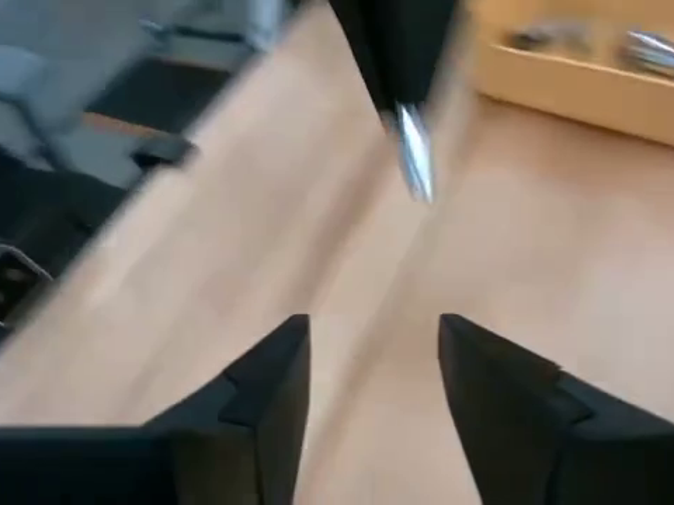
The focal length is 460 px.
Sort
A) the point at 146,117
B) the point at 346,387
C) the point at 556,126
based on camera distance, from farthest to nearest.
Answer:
the point at 146,117 > the point at 556,126 > the point at 346,387

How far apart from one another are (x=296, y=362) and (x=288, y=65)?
16.26 inches

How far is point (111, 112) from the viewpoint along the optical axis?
5.129ft

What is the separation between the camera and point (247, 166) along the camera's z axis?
14.25 inches

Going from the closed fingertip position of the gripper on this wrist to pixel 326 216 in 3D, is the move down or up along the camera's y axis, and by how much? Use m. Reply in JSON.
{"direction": "up", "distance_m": 0.044}

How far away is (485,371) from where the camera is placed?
0.079m

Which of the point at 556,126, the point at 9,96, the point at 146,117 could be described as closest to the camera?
the point at 556,126

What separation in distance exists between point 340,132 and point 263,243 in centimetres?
11.8

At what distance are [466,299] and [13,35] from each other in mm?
2557

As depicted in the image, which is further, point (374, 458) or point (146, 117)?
point (146, 117)

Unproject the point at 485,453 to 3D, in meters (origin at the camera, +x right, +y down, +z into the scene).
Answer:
(0.026, 0.035, 0.080)

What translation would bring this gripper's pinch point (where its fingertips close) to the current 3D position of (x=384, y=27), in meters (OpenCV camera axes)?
(0.005, -0.088, 0.030)

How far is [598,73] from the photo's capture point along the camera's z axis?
0.275 meters

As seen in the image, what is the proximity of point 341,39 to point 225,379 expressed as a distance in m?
0.444

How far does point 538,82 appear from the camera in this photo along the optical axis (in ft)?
0.987

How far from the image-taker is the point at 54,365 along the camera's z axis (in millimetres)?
281

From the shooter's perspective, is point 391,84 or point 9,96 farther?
point 9,96

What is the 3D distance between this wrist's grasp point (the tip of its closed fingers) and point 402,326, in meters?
0.153

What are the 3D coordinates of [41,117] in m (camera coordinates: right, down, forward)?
(-0.470, -0.215, 0.715)

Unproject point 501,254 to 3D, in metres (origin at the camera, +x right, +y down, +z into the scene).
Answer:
(0.099, 0.001, 0.275)

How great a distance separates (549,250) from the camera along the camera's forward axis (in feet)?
0.887

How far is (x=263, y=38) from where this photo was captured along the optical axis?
1.477 feet

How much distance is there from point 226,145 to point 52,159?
0.548 meters

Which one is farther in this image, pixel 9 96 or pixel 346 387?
pixel 9 96

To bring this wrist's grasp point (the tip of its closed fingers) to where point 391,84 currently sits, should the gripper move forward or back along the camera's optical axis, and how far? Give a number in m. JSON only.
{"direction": "forward", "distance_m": 0.041}

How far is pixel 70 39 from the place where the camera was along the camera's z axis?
6.403ft

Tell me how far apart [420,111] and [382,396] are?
147 millimetres
